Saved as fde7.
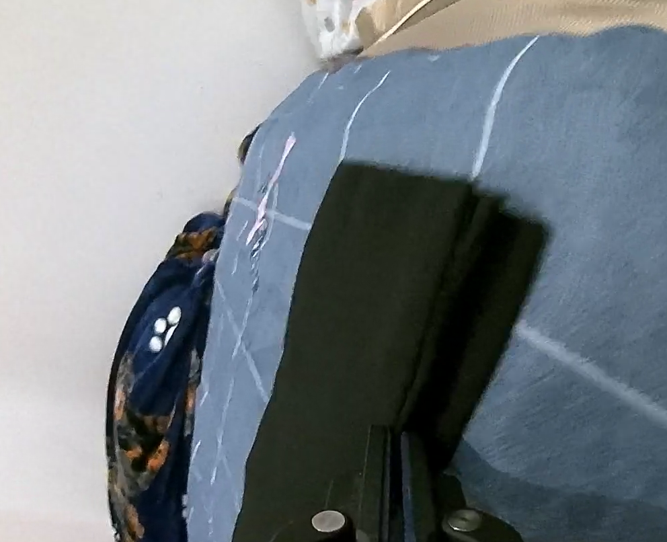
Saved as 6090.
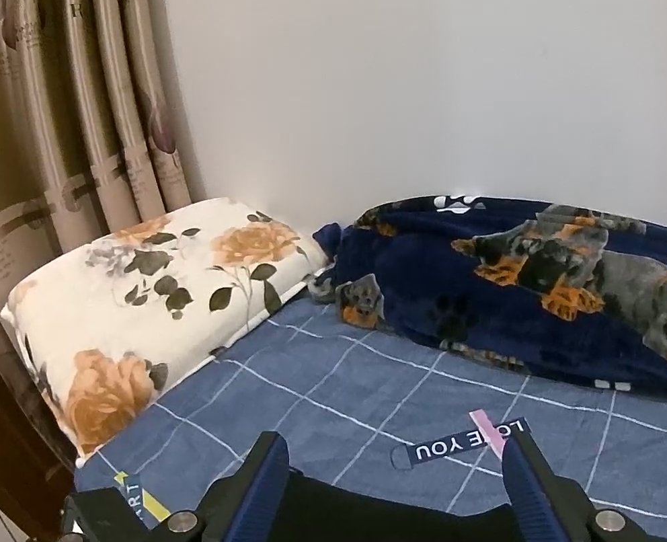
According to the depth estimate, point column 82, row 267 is 693 millimetres from the camera.
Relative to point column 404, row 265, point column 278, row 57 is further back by 150 millimetres.
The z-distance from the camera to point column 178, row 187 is 1042 millimetres.
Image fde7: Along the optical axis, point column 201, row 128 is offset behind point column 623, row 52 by 579 millimetres.
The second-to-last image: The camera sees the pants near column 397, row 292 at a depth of 146 millimetres.
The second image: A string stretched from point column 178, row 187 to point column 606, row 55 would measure 987 millimetres.
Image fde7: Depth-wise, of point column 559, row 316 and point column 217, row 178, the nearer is point column 559, row 316.
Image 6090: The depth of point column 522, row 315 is 474 millimetres.
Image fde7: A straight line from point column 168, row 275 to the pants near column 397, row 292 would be 601 millimetres long.
